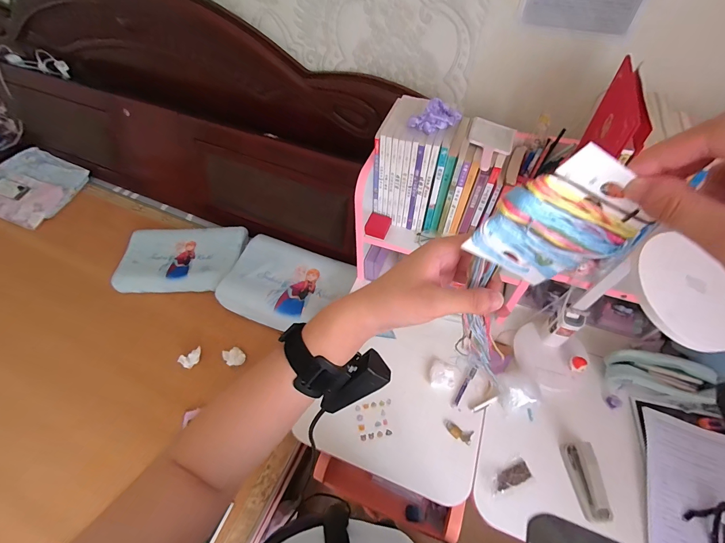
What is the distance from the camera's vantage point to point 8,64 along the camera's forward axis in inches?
53.33

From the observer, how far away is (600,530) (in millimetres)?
622

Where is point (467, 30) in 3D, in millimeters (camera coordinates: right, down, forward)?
(221, -509, 696)

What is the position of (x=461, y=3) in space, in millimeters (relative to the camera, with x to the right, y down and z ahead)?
(200, -540, 666)

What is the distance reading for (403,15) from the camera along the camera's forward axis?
2.381 ft

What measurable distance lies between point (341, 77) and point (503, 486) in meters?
1.058

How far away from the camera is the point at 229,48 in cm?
114.9

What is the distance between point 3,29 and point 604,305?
2453mm

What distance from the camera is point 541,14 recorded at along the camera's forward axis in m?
0.645

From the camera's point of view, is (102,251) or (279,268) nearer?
(279,268)

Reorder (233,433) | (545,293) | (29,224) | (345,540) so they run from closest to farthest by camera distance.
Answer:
(233,433), (345,540), (545,293), (29,224)

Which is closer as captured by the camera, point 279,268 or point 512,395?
point 512,395

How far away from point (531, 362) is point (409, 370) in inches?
11.88

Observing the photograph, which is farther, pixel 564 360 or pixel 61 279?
pixel 61 279

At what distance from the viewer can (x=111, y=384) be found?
1391mm

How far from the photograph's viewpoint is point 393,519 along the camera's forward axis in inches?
28.72

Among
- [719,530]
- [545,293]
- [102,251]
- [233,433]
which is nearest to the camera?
[233,433]

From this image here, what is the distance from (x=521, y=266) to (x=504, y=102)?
2.346 feet

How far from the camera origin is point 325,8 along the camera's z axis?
78.6cm

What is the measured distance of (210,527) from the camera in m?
0.279

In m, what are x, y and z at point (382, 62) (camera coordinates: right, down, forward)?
(0.050, -0.514, 0.812)

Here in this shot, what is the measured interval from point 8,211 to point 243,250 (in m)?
1.132

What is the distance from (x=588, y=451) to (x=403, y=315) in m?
0.673
